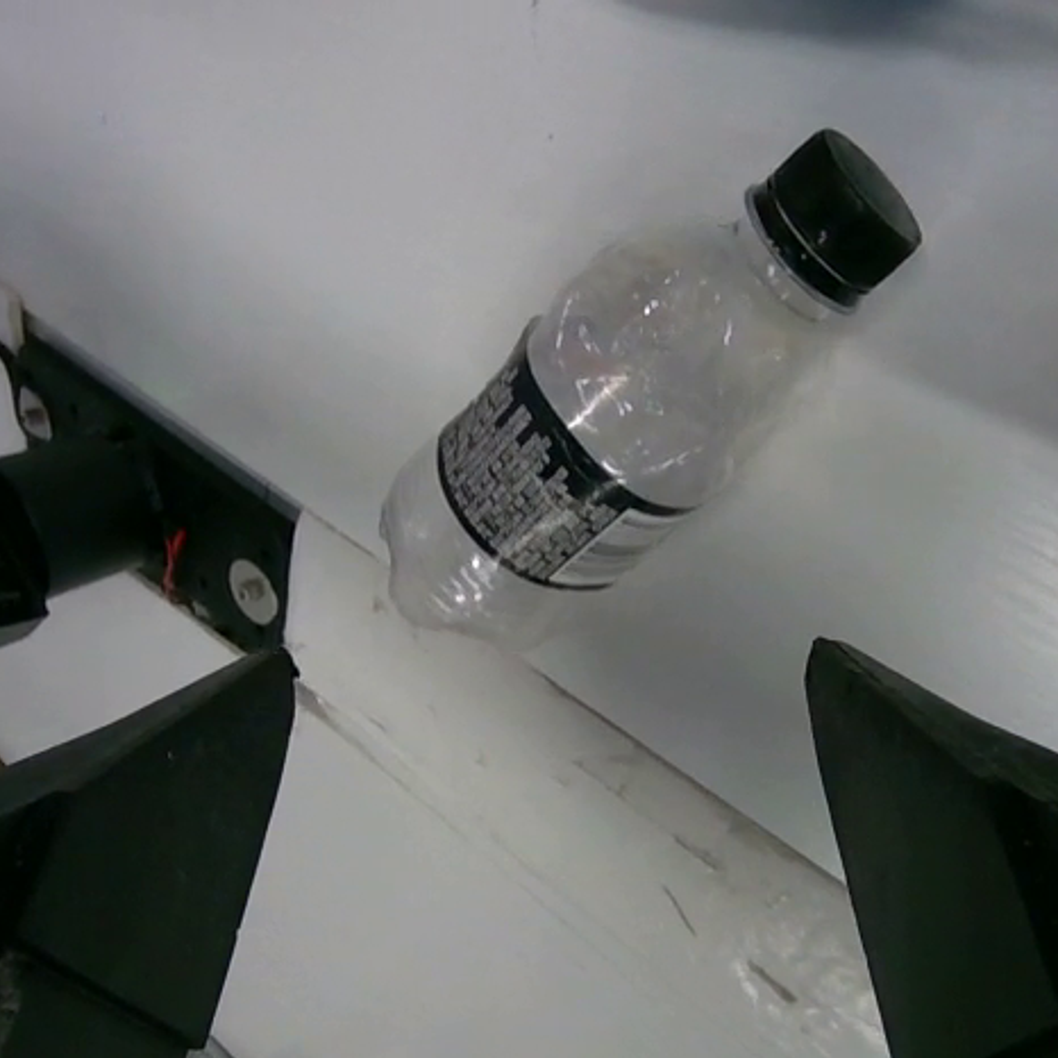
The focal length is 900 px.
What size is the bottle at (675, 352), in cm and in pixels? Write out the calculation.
True span ≈ 15.1 cm
Edge pixels: (422, 623), (863, 152)
Span in the image = √((863 − 422)² + (623 − 152)²) = 645 px
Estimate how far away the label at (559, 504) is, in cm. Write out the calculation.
True span ≈ 5.5 cm
Edge pixels: (468, 406), (623, 572)
Span in the image = √((623 − 468)² + (572 − 406)²) = 227 px
Distance from the camera = focal length × true span ÷ span in the image = 900 × 5.5 ÷ 227 = 21.8 cm
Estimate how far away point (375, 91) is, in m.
0.261
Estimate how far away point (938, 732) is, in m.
0.102
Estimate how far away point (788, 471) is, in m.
0.226
